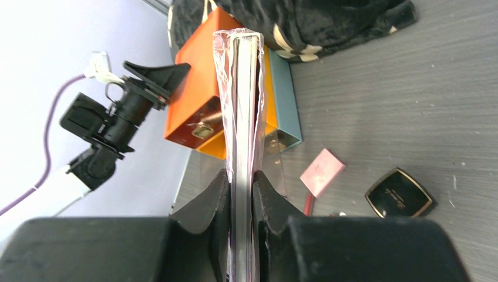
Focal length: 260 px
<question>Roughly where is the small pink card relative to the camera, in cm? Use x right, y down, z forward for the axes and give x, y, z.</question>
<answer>13.9, 4.0, 43.9</answer>
